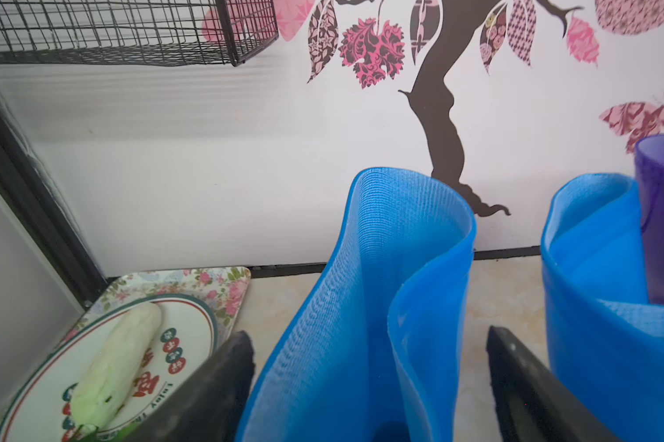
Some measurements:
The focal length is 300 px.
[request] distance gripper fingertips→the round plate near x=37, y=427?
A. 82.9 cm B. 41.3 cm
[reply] B
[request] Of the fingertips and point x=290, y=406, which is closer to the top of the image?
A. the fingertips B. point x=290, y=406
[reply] A
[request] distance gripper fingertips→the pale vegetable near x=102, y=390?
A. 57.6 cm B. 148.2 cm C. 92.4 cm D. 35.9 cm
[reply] D
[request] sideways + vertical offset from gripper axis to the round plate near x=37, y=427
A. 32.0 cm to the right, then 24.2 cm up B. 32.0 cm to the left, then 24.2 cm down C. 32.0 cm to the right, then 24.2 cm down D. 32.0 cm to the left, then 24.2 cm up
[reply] B
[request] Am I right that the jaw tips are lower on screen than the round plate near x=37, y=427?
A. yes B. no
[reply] B
